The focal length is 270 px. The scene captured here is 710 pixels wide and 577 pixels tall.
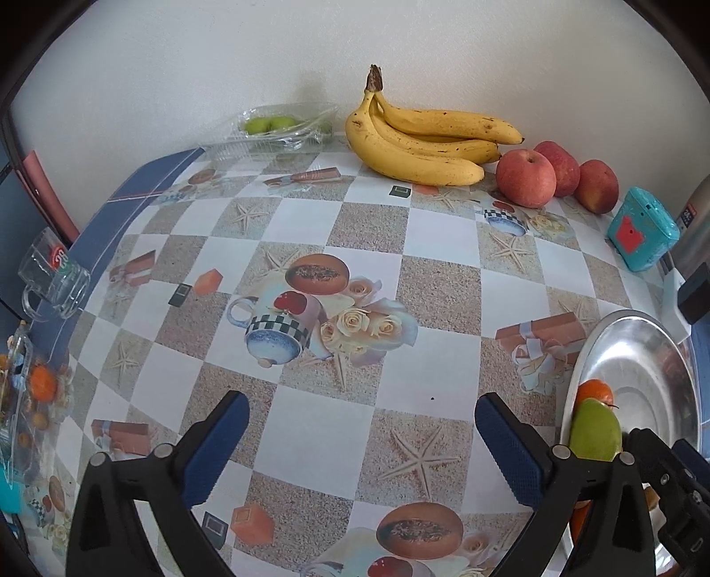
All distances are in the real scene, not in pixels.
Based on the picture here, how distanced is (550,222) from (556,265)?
7.4cm

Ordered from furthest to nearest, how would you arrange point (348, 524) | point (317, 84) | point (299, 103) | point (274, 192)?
point (299, 103) → point (317, 84) → point (274, 192) → point (348, 524)

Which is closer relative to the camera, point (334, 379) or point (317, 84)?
point (334, 379)

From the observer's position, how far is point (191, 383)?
17.6 centimetres

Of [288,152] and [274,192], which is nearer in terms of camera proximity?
[274,192]

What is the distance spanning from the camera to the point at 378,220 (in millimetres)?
245

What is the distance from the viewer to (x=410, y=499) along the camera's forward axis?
0.14 meters

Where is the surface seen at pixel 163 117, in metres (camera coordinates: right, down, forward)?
(-0.411, -0.409, 0.347)

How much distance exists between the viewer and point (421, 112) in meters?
0.26

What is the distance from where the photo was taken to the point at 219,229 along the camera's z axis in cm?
25.6

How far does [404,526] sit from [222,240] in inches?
11.39

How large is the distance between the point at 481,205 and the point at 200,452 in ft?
1.01

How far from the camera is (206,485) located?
0.210ft

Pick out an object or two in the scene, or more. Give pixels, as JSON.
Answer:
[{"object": "orange", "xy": [42, 386]}, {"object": "glass mug", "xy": [53, 280]}, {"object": "bowl", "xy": [644, 355]}]

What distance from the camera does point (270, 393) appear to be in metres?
0.17

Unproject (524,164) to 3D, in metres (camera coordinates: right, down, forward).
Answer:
(0.178, -0.161, 0.222)

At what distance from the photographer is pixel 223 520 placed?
0.411 feet

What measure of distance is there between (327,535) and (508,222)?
312 millimetres
